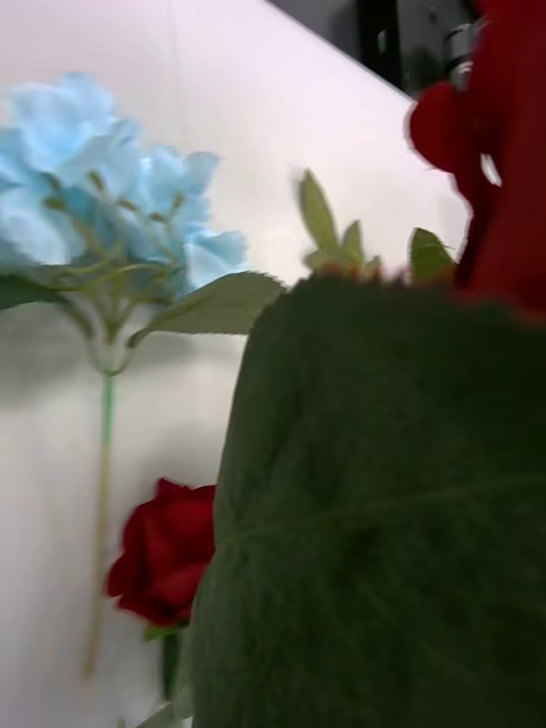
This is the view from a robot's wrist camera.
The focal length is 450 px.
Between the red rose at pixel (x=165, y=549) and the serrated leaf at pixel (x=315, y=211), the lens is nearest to the red rose.
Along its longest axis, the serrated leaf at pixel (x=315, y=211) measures 67 mm.
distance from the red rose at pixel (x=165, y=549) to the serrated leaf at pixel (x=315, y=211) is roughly 304 mm
